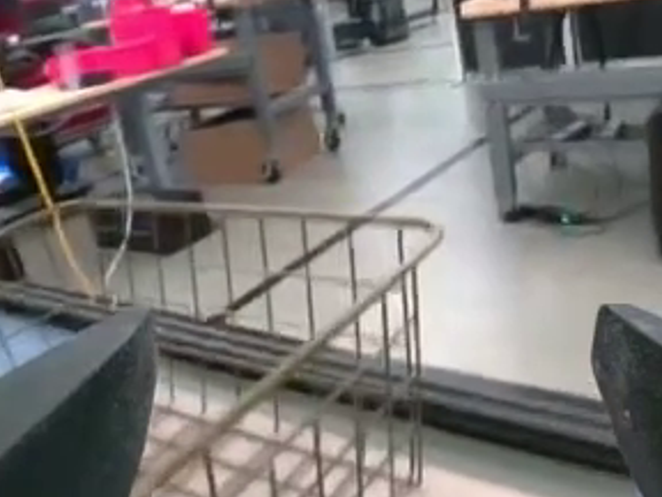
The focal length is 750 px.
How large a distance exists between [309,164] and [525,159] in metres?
1.14

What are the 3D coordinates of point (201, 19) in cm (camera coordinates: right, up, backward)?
(-54.5, 95.8, -304.1)

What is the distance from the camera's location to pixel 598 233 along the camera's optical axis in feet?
8.34

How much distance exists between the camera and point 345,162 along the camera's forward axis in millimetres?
3768

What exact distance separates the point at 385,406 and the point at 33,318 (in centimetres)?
34.2

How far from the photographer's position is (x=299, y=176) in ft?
12.16

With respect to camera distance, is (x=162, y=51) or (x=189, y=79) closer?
(x=162, y=51)

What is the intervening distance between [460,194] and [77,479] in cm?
311.3

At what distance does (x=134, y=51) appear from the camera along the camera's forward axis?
2823mm

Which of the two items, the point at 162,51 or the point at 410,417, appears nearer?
the point at 410,417

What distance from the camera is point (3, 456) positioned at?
6.3cm

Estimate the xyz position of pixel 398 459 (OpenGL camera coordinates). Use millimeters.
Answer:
(33, -105, -381)

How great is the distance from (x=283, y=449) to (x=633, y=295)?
6.399 ft

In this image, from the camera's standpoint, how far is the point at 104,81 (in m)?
2.82

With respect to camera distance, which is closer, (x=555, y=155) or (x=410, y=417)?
(x=410, y=417)

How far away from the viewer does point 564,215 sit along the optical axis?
2661mm

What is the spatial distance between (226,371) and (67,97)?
8.077 feet

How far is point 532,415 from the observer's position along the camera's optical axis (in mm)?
379

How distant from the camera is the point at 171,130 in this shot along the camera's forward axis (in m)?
3.75

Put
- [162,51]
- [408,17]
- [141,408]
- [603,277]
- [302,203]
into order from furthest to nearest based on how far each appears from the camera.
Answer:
1. [408,17]
2. [302,203]
3. [162,51]
4. [603,277]
5. [141,408]

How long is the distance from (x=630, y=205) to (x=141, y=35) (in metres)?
1.96

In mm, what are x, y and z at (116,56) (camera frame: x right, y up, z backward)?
(-833, 743, -2804)

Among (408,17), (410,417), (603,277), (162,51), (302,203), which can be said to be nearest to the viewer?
(410,417)
